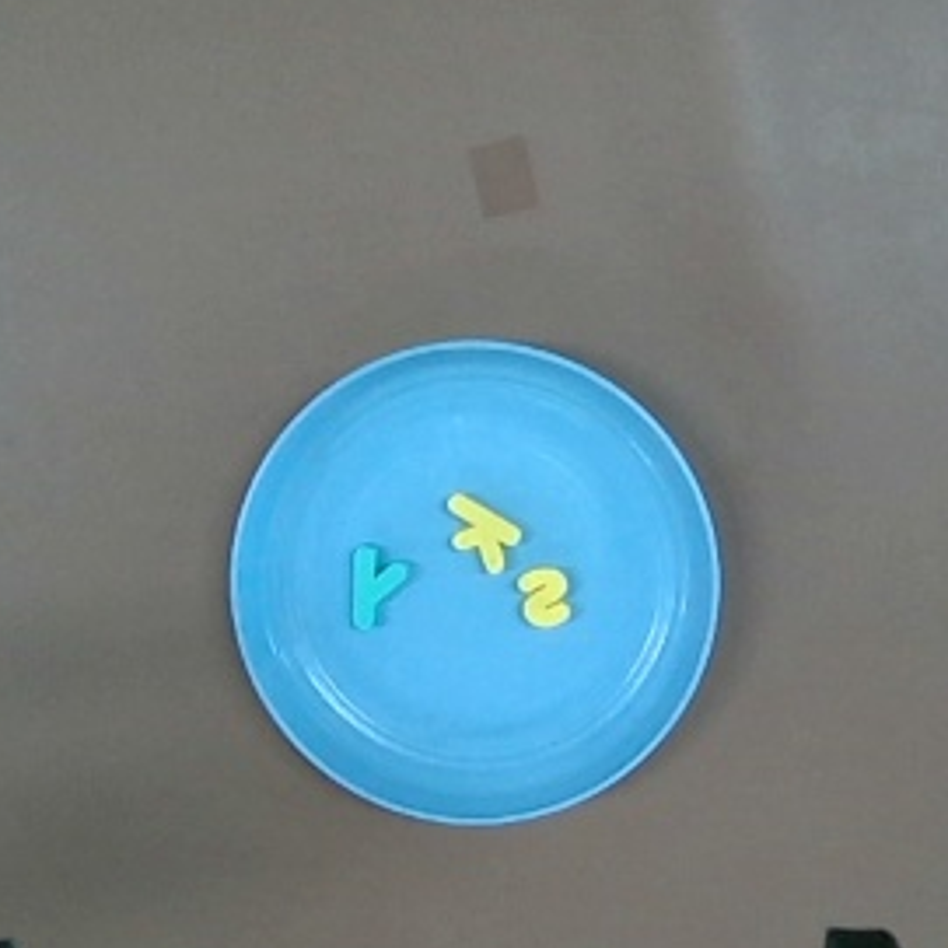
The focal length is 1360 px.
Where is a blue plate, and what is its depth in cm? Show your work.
Location: (477, 715)
Edges: (232, 582), (722, 582)
Apparent size = 722 - 232 = 490 px
Actual size: about 20.0 cm
Depth = focal length * actual size / apparent size = 1360 * 20.0 / 490 = 55.5 cm
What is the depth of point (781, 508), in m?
0.568
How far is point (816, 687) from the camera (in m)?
0.573
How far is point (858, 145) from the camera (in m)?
0.558
